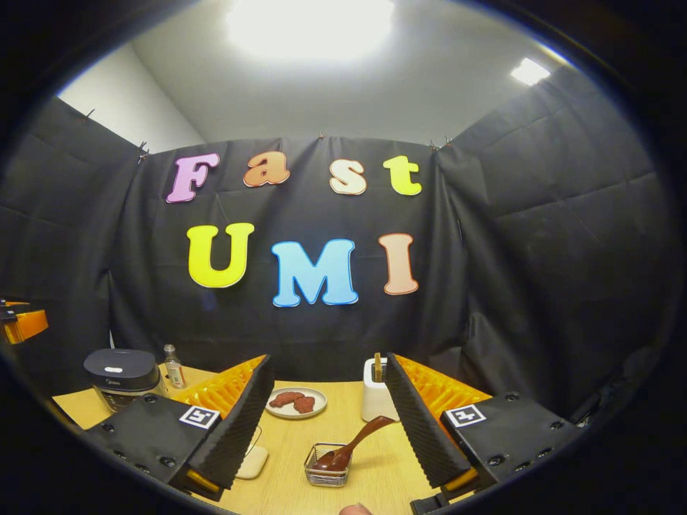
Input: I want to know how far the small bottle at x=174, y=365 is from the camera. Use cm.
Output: 57.1 cm
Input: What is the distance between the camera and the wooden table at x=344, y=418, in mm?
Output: 516 mm
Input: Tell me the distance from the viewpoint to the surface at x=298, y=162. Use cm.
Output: 118.4 cm
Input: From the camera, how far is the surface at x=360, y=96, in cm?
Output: 208.0 cm
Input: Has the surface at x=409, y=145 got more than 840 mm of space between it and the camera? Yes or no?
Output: Yes
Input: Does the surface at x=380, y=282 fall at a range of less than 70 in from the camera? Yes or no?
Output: Yes
